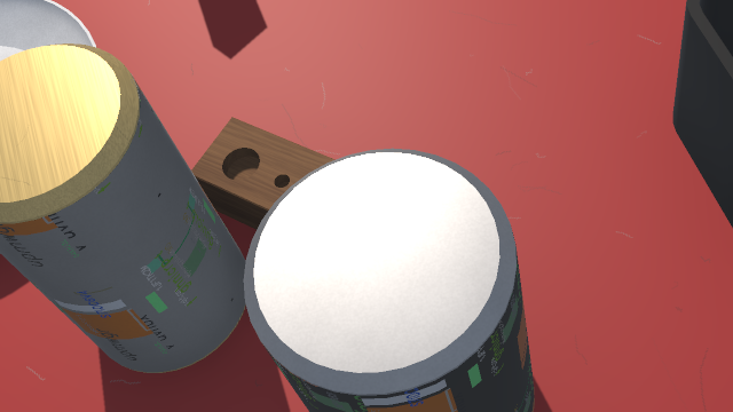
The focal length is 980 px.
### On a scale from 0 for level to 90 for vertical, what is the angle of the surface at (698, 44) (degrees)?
90°

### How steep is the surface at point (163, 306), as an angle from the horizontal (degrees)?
90°

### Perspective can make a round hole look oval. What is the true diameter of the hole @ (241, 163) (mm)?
16 millimetres

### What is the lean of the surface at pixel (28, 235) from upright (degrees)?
0°

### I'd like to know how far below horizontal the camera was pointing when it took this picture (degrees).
56°

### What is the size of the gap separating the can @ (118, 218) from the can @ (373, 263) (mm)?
44 millimetres

